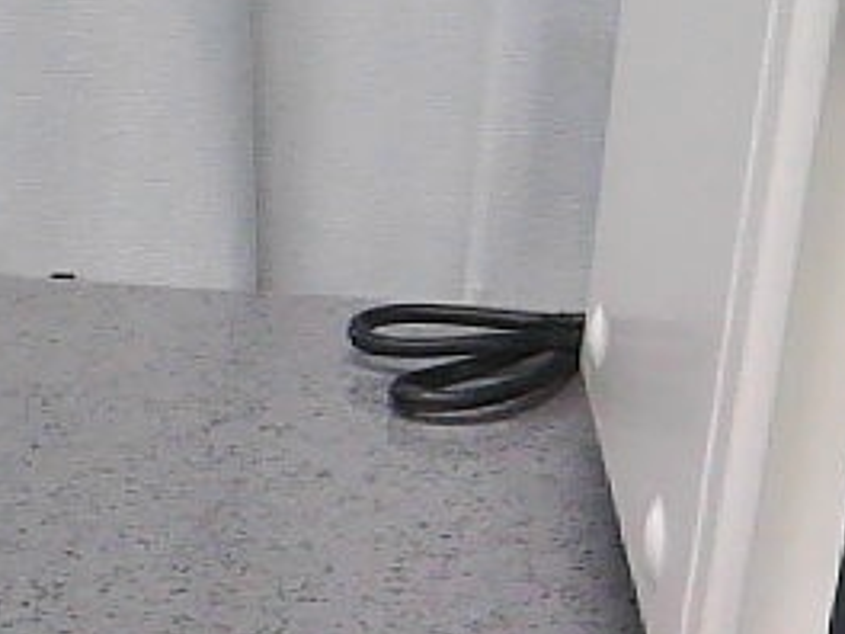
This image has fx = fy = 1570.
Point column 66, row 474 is 0.0 cm above the table.
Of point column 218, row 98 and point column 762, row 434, point column 218, row 98 is lower.
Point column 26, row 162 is 4.5 cm above the table.
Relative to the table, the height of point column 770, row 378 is 10.7 cm.
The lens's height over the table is 20.2 cm.
